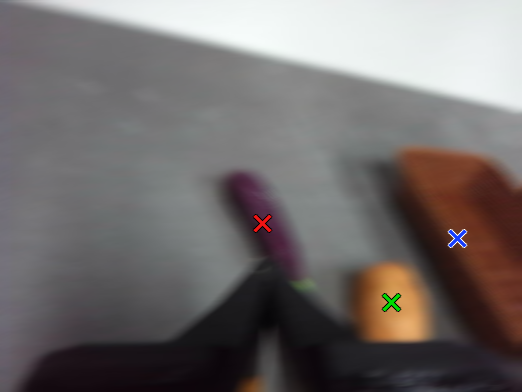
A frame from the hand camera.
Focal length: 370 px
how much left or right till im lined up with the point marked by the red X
left 0.2 inches
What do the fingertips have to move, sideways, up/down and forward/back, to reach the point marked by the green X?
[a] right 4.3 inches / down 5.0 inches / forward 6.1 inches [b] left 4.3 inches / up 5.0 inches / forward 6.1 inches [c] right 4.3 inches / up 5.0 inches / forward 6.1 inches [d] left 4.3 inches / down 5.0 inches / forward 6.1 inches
a
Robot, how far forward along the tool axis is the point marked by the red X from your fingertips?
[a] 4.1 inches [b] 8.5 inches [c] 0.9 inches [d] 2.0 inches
b
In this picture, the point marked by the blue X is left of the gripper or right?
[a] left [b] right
b
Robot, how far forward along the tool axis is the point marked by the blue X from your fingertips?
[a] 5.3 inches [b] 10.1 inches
b
